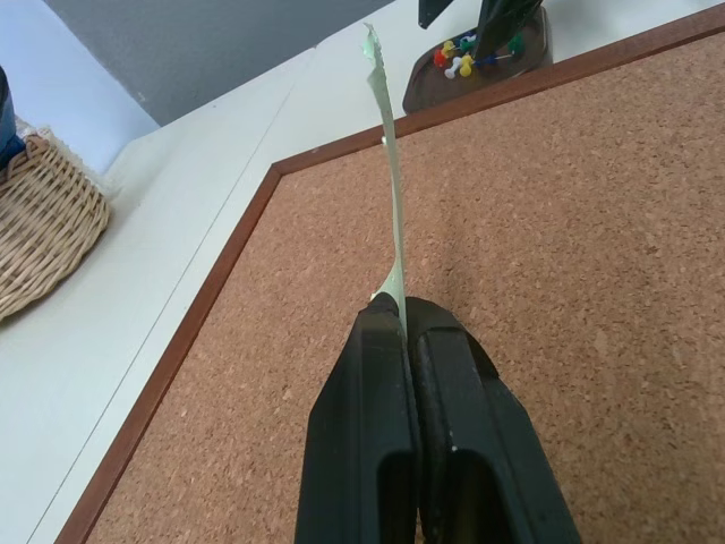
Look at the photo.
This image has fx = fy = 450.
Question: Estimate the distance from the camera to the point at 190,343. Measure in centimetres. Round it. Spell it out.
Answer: twenty-three centimetres

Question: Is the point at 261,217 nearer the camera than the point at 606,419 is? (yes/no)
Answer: no

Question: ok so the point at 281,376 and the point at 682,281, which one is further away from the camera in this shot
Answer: the point at 281,376

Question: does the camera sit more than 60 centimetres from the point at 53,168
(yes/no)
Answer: no

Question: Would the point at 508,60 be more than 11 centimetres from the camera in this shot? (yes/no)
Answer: yes

